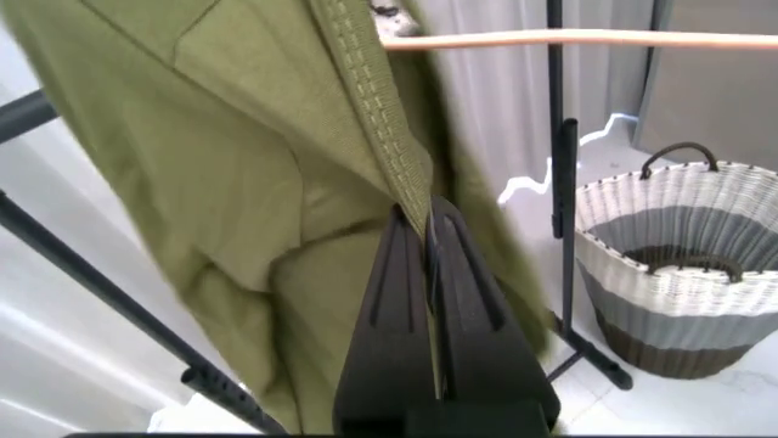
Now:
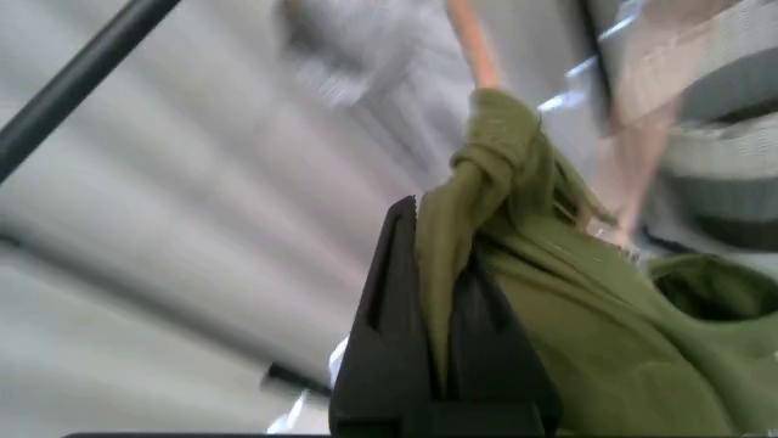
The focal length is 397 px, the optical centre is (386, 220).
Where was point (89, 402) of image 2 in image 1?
out of view
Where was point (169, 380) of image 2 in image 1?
[77, 336]
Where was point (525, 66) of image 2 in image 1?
[509, 141]
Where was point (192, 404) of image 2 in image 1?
[92, 366]
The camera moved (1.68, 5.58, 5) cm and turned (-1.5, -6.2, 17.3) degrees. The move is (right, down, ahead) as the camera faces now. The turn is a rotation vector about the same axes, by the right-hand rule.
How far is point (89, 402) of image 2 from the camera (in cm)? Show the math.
In image 1: out of view, so can't triangulate
Estimated depth ≈ 103.0 cm
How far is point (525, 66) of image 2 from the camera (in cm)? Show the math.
In image 1: (509, 141)
Lens distortion: small
With the camera's turn undone = (509, 141) rotated by (1.5, 6.2, -17.3) degrees = (526, 86)
Shift in y = 86 - 66 = 20 px
Pixels from centre = 86 - 220 = -134 px
Depth = (focal length × move down - pixels from centre × move ahead) / shift = (397 × 5.58 - (-134) × 5) / 20 = (2215.26 - (-670)) / 20 = 2885.26 / 20 = 144.3 cm
